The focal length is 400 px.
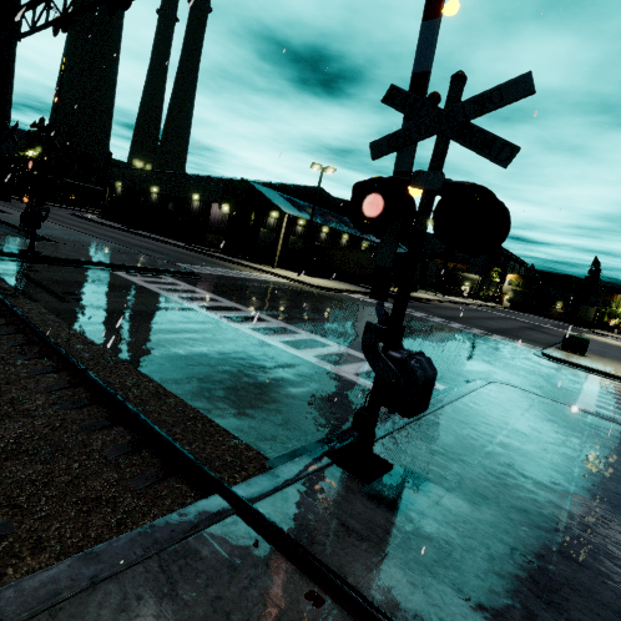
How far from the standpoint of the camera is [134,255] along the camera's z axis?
23.4 metres

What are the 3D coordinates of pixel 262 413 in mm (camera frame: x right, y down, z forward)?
(-839, 1778, 7021)

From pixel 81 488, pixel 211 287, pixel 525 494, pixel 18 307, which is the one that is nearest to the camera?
pixel 81 488

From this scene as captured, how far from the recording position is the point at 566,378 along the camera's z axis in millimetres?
17541

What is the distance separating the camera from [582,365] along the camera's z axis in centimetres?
2098

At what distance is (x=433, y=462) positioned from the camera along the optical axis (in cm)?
612

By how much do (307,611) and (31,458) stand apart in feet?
10.6

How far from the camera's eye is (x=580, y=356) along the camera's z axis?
24970mm

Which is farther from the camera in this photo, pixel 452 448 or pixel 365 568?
pixel 452 448

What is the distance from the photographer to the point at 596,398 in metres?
14.8

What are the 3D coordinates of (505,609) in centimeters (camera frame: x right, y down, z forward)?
(172, 263, 365)

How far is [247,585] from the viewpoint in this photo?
325 centimetres

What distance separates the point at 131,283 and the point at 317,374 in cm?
986

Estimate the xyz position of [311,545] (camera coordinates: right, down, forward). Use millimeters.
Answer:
(4, 2197, 3840)

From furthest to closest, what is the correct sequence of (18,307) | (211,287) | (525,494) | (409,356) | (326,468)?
(211,287) > (18,307) > (525,494) > (326,468) > (409,356)

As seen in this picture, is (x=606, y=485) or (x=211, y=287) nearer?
(x=606, y=485)

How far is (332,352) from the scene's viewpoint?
12.5 meters

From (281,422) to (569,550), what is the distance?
4.16 meters

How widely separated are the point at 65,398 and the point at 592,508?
768 centimetres

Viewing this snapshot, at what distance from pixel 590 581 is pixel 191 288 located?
1650 centimetres

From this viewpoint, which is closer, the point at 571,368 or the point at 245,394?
the point at 245,394

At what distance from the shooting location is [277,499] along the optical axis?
439cm

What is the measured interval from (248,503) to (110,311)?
8.98 meters
